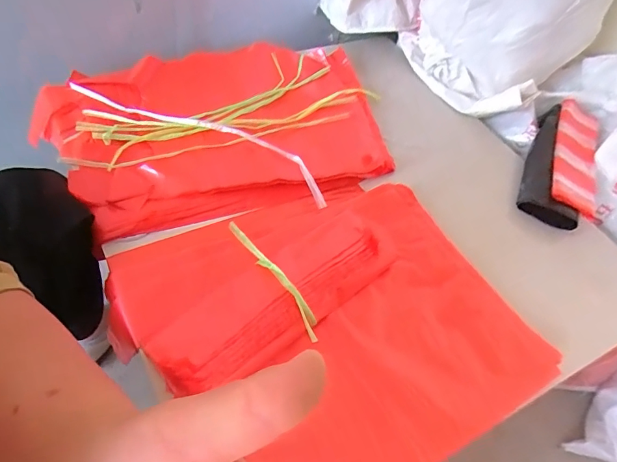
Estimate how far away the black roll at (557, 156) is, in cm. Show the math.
Endpoints: (568, 98), (564, 230)
Actual span ~ 24.0 cm
Span in the image = sqrt((568 - 564)**2 + (230 - 98)**2) = 132 px
Focal length ~ 420 px
Depth = focal length * actual span / span in the image = 420 * 24.0 / 132 = 76.4 cm
